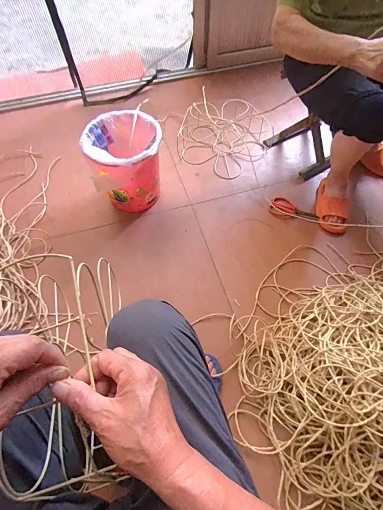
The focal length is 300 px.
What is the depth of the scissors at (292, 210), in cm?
109.9
